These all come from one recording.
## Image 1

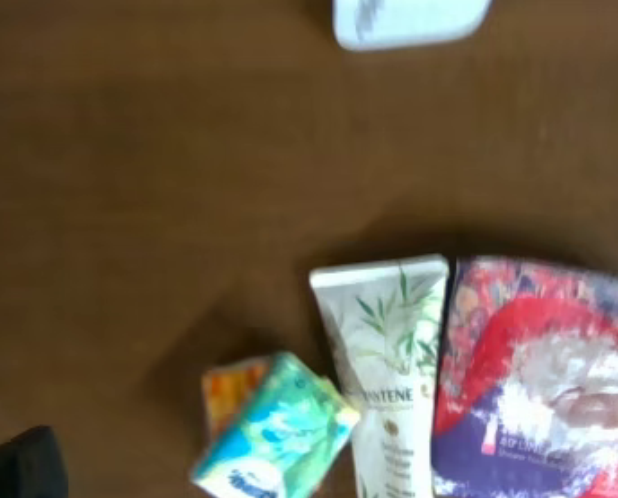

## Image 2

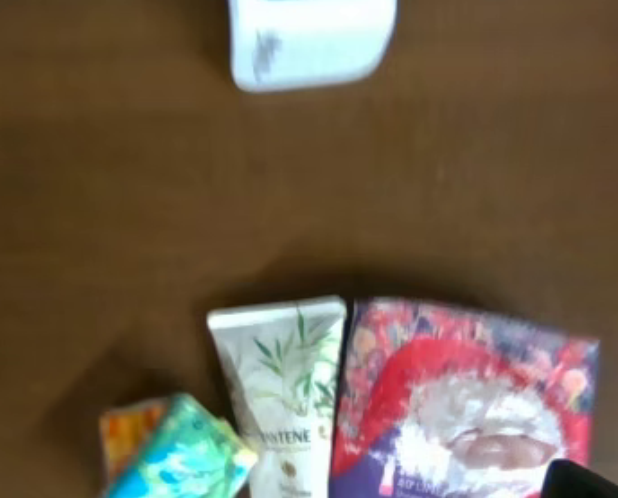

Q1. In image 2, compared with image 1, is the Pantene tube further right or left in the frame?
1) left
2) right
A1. 1) left

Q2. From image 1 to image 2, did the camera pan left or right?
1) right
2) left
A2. 1) right

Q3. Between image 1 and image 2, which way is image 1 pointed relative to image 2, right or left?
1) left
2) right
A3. 1) left

